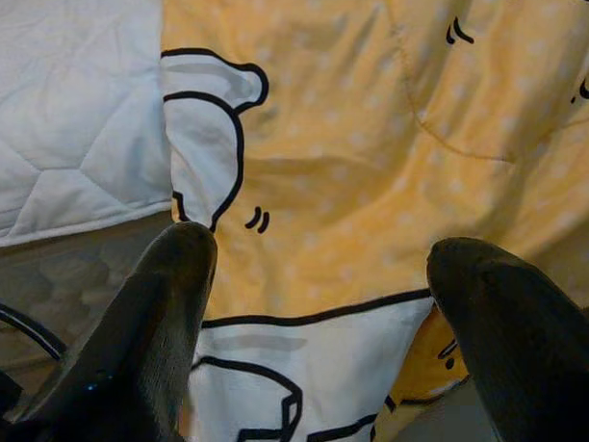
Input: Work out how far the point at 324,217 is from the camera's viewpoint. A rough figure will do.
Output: 11 in
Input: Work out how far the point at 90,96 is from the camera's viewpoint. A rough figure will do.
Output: 14 in
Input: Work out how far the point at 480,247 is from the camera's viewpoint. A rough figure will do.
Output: 3 in
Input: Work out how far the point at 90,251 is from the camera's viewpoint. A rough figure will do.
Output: 15 in
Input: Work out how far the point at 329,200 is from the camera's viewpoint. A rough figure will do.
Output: 11 in
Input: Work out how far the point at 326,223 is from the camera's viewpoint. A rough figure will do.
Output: 11 in
